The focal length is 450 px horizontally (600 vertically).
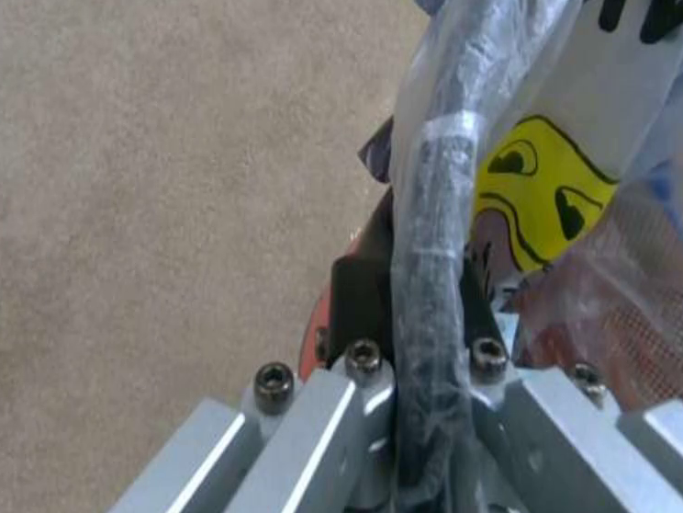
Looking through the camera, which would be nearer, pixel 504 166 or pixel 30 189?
pixel 504 166

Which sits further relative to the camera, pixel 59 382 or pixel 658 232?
pixel 59 382

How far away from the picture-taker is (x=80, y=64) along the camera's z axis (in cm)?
48.4

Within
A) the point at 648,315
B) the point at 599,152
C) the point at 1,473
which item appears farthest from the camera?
the point at 1,473

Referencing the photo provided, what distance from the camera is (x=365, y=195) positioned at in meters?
0.519

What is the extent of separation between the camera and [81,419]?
1.262ft

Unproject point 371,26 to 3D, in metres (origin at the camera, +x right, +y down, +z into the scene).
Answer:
(0.041, -0.233, 0.601)

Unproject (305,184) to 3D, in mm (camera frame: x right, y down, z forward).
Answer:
(-40, -61, 505)

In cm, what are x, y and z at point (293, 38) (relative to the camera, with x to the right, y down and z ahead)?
(-6.0, -20.6, 56.3)

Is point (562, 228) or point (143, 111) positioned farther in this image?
point (143, 111)

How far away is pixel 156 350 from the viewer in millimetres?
416

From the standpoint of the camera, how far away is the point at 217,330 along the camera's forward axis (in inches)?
17.11

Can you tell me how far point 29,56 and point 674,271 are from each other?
1.892ft

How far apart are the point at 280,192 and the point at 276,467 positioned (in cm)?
43.4

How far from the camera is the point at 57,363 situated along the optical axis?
0.392 meters

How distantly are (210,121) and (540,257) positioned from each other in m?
0.403

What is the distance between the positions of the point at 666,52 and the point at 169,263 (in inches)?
16.21

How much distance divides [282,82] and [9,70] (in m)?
0.281

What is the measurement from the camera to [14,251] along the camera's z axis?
412 mm

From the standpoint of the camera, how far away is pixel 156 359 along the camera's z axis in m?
0.413

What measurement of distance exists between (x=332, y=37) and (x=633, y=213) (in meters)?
0.453

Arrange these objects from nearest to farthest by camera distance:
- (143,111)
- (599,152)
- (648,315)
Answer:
(599,152)
(648,315)
(143,111)

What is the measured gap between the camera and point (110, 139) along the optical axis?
466 millimetres
